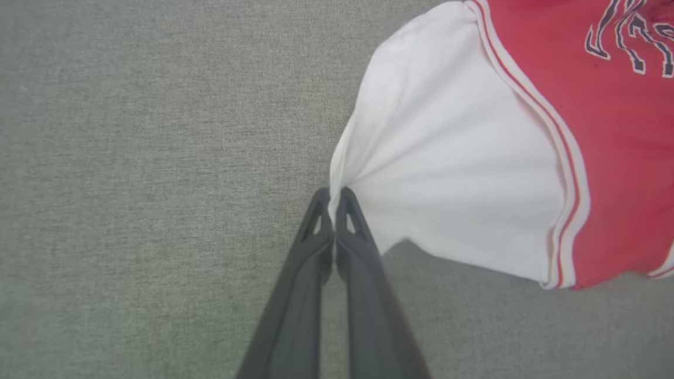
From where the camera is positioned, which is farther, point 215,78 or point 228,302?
point 215,78

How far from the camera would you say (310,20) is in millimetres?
182

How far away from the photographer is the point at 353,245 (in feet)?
0.255

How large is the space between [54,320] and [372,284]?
0.531 feet

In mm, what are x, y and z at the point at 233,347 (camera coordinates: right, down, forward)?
(-48, 74, 138)

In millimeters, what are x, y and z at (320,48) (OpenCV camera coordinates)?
(-10, -89, 176)

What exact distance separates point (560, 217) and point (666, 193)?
8.0 centimetres

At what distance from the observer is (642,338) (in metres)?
0.155

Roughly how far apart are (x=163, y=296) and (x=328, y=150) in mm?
108

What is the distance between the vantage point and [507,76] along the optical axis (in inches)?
6.34

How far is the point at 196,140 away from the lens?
6.15 inches

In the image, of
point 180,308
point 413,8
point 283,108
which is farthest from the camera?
point 413,8

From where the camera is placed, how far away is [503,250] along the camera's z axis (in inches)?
5.65

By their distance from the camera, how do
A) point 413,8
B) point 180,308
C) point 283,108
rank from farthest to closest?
1. point 413,8
2. point 283,108
3. point 180,308

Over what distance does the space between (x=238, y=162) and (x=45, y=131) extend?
0.363 ft

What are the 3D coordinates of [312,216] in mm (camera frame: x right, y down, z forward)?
(-7, 8, 90)

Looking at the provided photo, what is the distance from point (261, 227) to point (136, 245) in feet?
0.200

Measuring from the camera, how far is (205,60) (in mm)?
169

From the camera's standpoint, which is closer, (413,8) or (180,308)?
(180,308)

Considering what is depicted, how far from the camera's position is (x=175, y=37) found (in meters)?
0.174

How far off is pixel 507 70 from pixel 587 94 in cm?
5.7

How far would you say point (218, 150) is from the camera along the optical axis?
0.156 metres

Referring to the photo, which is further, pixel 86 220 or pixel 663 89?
pixel 663 89
